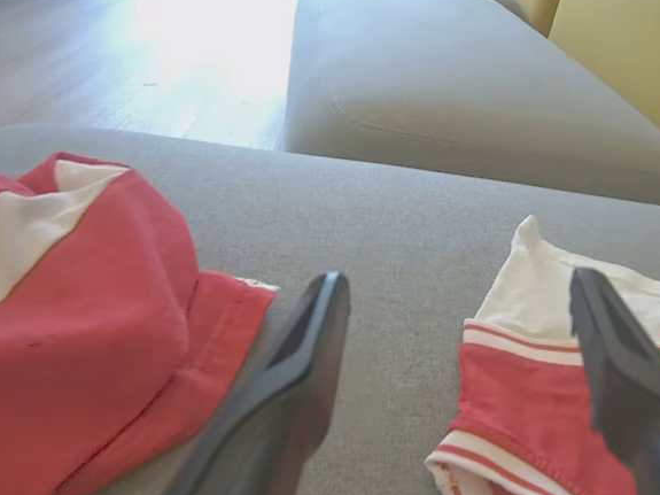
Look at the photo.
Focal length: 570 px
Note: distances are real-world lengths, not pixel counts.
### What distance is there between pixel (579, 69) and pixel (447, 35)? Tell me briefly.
Roughly 9.9 in in a straight line.

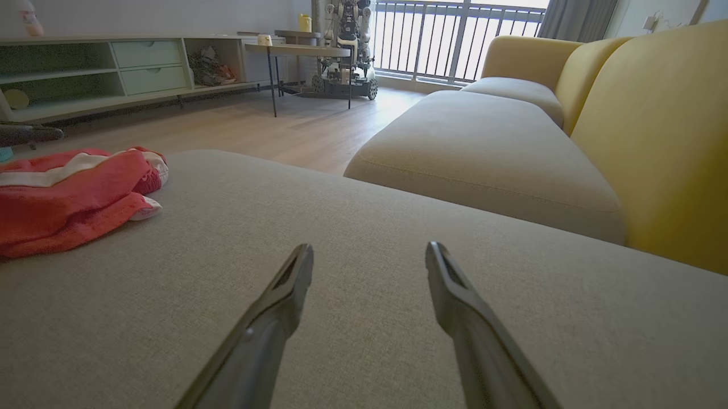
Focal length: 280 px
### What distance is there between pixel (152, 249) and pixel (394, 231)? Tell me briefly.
Roughly 8.8 in in a straight line.

